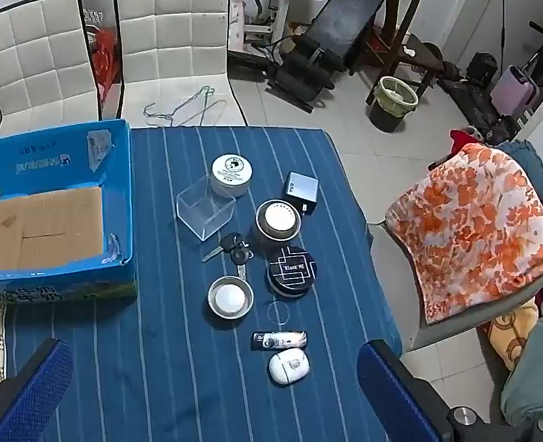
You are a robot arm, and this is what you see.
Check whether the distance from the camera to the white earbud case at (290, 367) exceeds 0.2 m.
yes
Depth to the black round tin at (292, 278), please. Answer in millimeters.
488 mm
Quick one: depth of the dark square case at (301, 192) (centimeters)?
57.0 cm
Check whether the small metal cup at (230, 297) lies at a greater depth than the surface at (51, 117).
no
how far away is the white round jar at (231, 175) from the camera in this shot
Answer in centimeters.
54.6 cm
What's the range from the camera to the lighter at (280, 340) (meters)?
0.452 m
